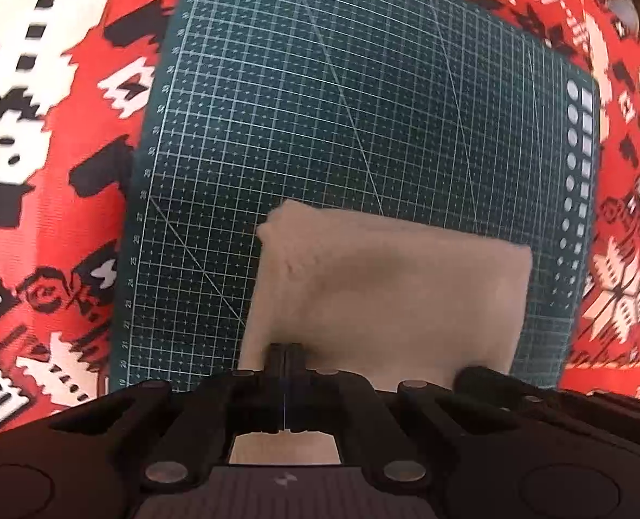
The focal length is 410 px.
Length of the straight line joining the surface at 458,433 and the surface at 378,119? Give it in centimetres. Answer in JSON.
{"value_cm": 16.5}
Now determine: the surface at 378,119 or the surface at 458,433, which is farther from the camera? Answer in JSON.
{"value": "surface at 378,119"}
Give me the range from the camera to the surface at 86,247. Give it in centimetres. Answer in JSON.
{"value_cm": 16.5}
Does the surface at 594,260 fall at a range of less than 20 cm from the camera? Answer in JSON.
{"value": false}
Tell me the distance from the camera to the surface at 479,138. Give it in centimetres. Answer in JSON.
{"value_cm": 21.6}
